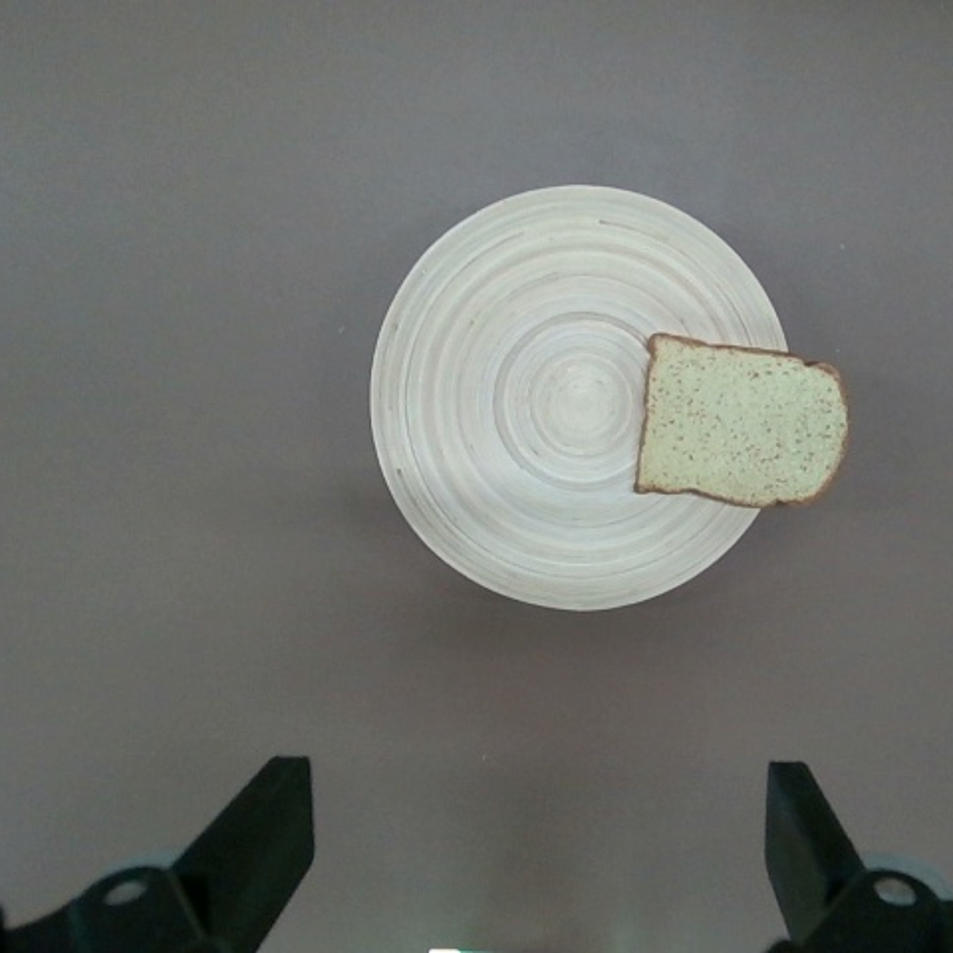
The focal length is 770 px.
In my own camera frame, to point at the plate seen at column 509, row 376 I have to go up.
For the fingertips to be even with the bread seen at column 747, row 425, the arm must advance 15 in.
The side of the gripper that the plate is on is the left.
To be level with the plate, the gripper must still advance 16 in.
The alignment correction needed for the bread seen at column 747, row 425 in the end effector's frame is 5 in right and 3 in up.
